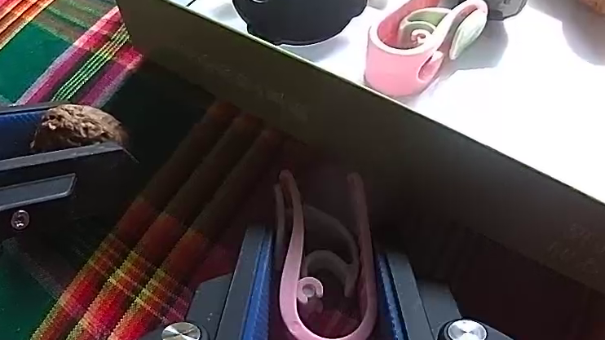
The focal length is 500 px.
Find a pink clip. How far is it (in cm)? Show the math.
Location: (299, 288)
Edges: (281, 270), (373, 264)
Size in pixels = √((373 − 281)² + (270 − 264)²) = 92 px
Physical size ≈ 2.0 cm
Depth = focal length × physical size ÷ size in pixels = 500 × 2.0 ÷ 92 = 10.9 cm
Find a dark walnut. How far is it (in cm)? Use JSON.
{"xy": [68, 126], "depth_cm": 12.8}
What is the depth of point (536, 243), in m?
0.114
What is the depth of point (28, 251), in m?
0.132
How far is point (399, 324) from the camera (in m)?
0.082
